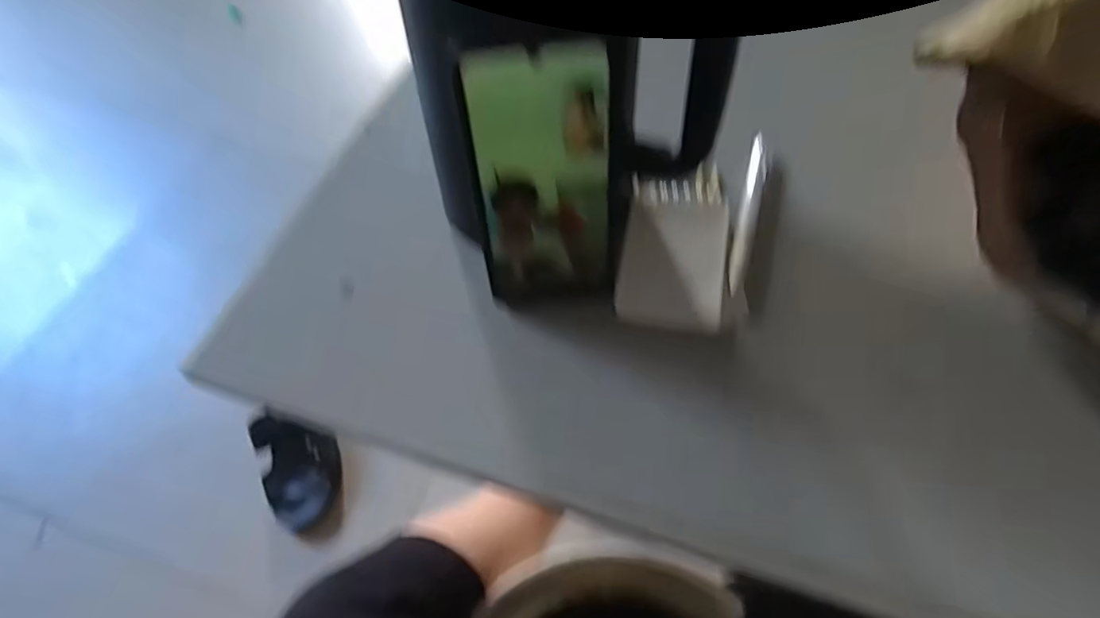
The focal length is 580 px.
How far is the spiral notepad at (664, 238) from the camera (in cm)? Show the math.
Edges: (709, 164), (692, 332)
Real size across the line of sight ≈ 11.6 cm
Size in pixels = √((709 - 692)² + (332 - 164)²) = 169 px
Depth = focal length × real size / size in pixels = 580 × 11.6 / 169 = 39.8 cm
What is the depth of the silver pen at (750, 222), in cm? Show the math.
Edges: (764, 141), (731, 294)
Real size across the line of sight ≈ 11.1 cm
Size in pixels = √((764 - 731)² + (294 - 141)²) = 157 px
Depth = focal length × real size / size in pixels = 580 × 11.1 / 157 = 41.0 cm
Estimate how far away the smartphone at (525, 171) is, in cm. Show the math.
Edges: (531, 49), (561, 294)
Real size across the line of sight ≈ 13.8 cm
Size in pixels = √((561 - 531)² + (294 - 49)²) = 247 px
Depth = focal length × real size / size in pixels = 580 × 13.8 / 247 = 32.4 cm
